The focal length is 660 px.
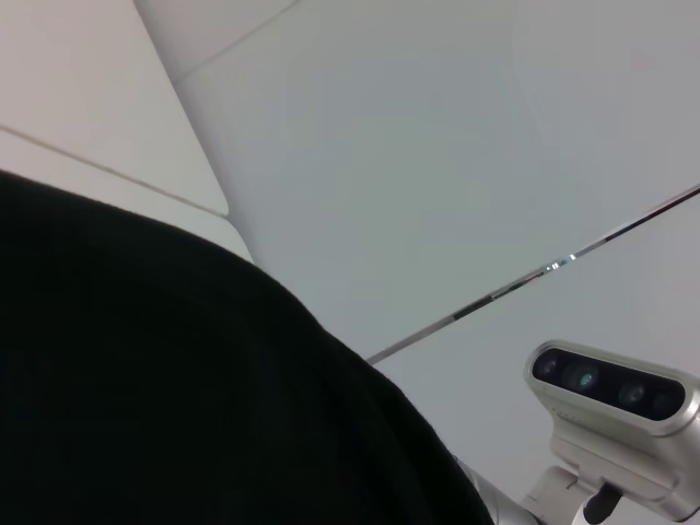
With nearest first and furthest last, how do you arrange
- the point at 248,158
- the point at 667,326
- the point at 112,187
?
the point at 112,187 → the point at 667,326 → the point at 248,158

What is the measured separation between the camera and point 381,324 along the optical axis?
0.66m

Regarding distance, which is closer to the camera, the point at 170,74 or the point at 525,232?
the point at 525,232

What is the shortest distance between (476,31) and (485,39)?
1.3 cm

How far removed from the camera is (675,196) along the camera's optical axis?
1.938 feet

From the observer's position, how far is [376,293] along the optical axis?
2.167 feet

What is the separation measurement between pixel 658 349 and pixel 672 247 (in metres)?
0.09

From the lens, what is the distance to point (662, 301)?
589mm

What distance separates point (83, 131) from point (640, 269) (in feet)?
1.56

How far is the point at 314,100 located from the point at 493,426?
1.216 ft

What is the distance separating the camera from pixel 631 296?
0.60m

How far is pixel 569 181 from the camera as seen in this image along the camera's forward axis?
616 millimetres

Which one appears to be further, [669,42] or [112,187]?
[669,42]

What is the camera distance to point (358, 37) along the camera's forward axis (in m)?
0.68

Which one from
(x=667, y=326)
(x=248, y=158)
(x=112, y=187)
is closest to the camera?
(x=112, y=187)

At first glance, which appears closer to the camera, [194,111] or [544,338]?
[544,338]

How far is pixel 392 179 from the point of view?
0.66m

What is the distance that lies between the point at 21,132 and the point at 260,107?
32.9 cm

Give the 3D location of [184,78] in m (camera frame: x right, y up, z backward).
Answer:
(-0.175, 0.209, -0.741)

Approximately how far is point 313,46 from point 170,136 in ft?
0.58

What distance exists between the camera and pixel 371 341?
2.161 feet

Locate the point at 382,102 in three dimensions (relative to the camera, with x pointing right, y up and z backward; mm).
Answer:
(40, 166, -671)

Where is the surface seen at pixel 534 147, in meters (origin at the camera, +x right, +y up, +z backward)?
(0.179, 0.113, -0.626)
